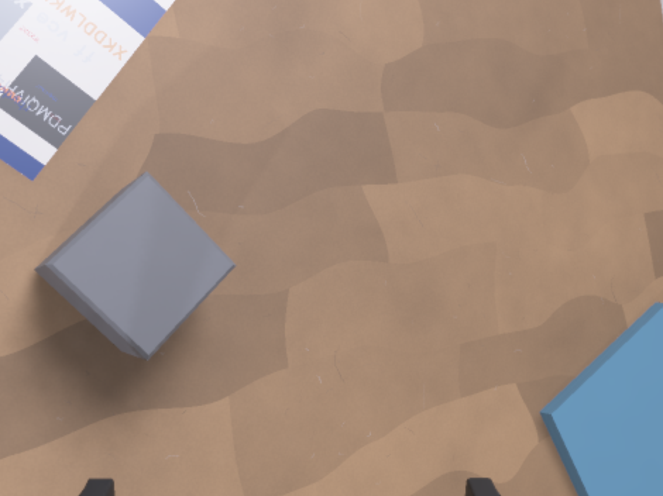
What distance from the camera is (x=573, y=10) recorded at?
1.026 ft

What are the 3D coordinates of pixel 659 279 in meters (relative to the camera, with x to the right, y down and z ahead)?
(0.163, 0.016, 0.331)

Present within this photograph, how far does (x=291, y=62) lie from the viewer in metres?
0.237

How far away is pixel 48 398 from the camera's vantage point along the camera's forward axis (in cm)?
18.9

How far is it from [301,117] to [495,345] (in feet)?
0.411

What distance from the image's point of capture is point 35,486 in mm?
186

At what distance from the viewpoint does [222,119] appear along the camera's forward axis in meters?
0.222

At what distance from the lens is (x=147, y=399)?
203mm

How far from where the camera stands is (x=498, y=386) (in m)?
0.275

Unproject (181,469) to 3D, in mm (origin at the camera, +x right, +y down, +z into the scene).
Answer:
(-48, 72, 207)

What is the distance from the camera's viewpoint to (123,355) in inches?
7.89

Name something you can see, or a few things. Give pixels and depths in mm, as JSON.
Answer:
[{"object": "block", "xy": [137, 268], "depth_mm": 169}, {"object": "tile", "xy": [638, 440], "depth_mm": 305}]
